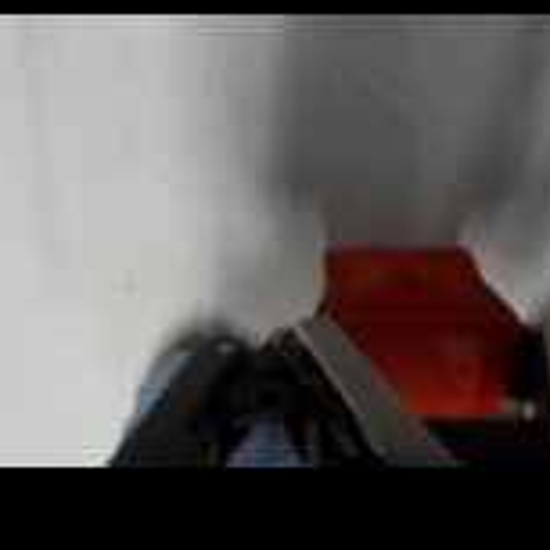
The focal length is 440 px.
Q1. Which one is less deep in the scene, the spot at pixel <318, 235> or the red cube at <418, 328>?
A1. It's the red cube at <418, 328>.

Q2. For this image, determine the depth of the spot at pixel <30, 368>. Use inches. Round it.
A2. The camera is 9 inches from the spot at pixel <30, 368>.

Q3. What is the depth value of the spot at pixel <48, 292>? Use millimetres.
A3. Looks like 217 millimetres.

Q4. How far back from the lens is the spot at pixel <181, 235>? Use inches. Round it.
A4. Depth: 8 inches.

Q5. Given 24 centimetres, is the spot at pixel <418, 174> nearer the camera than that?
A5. yes

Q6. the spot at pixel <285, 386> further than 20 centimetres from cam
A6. no

